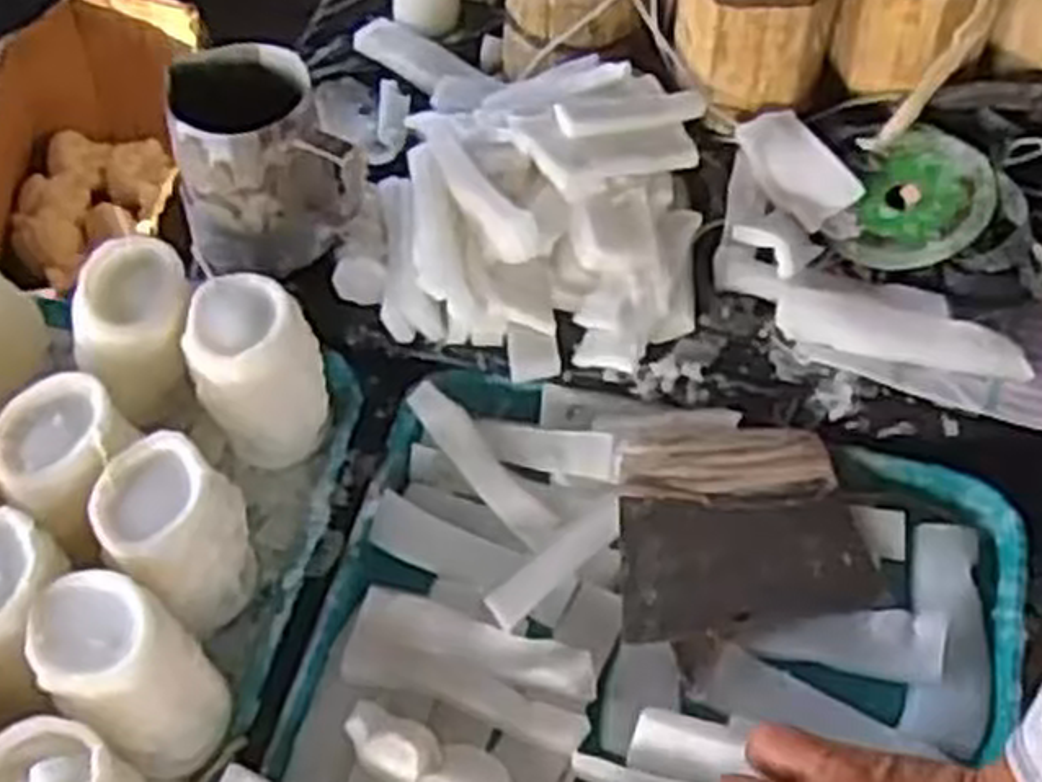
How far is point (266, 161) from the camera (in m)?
0.684
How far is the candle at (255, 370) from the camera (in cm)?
70.0
